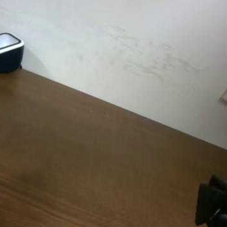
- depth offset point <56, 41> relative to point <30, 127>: 0.19 metres
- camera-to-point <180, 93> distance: 0.64 metres
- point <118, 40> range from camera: 0.57 metres
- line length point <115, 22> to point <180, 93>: 0.28 metres
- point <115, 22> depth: 0.55 metres
